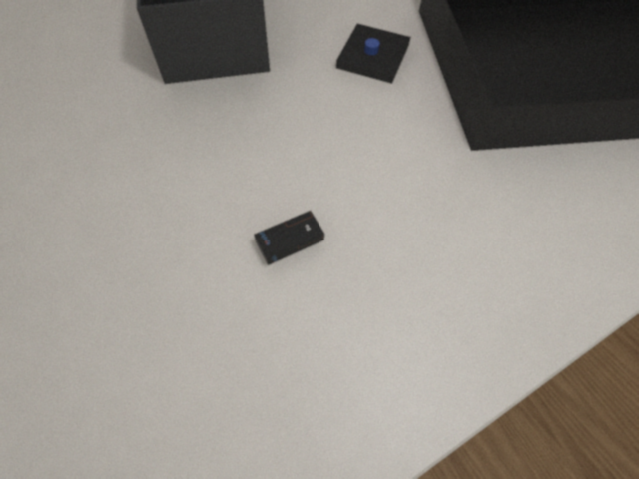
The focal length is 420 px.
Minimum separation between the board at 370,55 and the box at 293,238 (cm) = 18
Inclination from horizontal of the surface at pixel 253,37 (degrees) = 90
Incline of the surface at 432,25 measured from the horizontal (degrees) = 90
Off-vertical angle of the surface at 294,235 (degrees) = 90
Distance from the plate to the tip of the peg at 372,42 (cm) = 1
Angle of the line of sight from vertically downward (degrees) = 29
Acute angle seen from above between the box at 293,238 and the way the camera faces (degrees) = 60
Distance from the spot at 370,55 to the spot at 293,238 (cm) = 24
